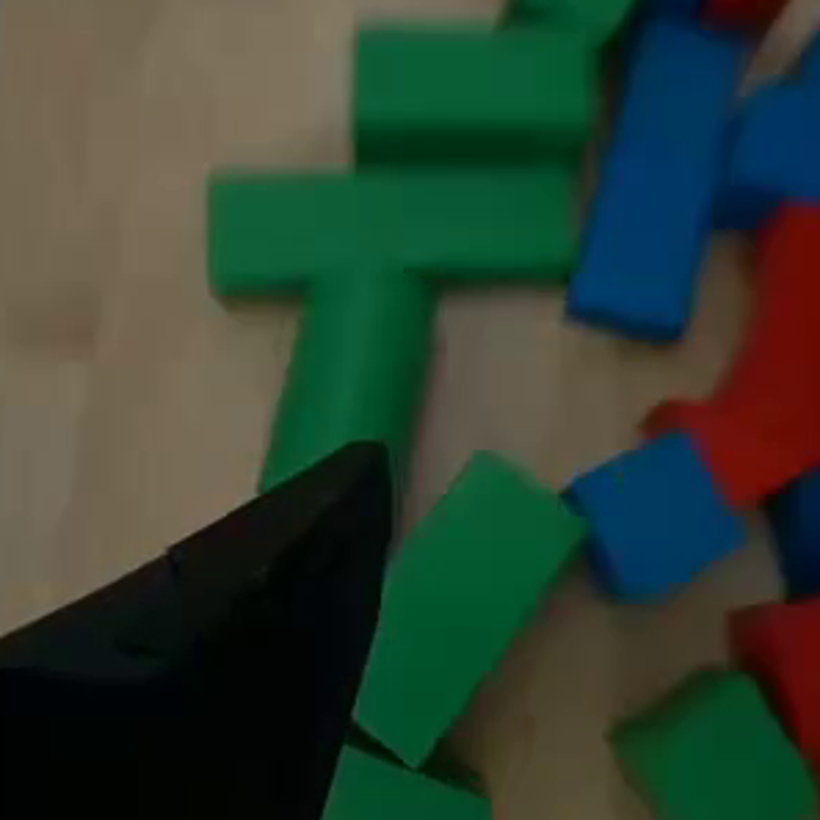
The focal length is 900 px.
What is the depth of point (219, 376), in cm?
22.1
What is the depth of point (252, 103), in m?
0.243
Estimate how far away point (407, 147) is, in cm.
22.4
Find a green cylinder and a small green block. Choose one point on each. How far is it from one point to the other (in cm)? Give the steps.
Green cylinder: at (354, 385), depth ~ 20.2 cm
Small green block: at (484, 559), depth ~ 19.1 cm
Offset in the image plane ~ 4.7 cm
Depth offset = 20.2 - 19.1 = 1.1 cm
Straight-line distance = sqrt(offset in the image plane**2 + depth offset**2) = sqrt(4.7**2 + 1.1**2) = 4.8 cm
